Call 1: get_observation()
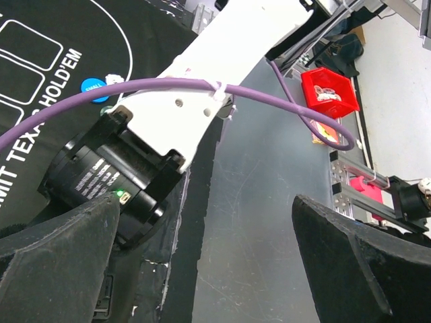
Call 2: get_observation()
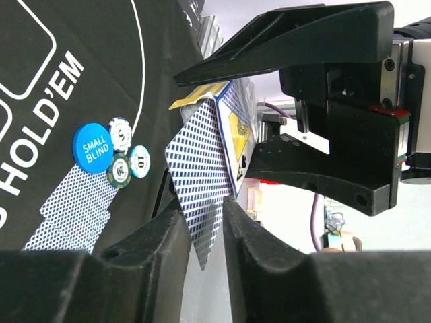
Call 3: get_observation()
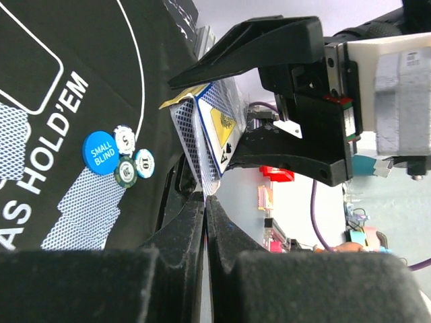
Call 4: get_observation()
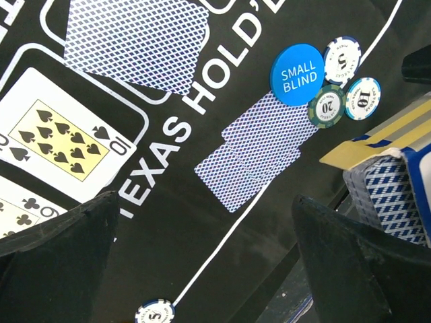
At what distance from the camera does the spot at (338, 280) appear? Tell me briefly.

Estimated at 3.9 inches.

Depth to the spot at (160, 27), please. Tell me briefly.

Looks like 7.8 inches.

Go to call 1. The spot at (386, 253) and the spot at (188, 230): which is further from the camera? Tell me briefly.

The spot at (188, 230) is the farther one.

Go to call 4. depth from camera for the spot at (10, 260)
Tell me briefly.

2.7 inches from the camera.

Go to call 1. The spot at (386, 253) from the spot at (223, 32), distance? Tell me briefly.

I get 7.5 inches.

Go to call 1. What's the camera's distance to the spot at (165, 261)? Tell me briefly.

Maybe 19.1 inches.

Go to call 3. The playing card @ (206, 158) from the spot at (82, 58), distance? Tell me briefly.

Around 8.6 inches.

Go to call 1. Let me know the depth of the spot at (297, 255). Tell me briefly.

It's 25.7 inches away.

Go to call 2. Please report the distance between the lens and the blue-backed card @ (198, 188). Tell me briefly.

5.2 inches from the camera.

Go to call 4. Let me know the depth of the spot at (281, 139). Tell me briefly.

About 10.5 inches from the camera.

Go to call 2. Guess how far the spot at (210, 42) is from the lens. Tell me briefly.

Approximately 23.3 inches.

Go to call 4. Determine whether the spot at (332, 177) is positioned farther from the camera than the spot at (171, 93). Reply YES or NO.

YES.

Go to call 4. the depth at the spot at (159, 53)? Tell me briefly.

I'd estimate 8.1 inches.

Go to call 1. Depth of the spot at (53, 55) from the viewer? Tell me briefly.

Close to 20.2 inches.

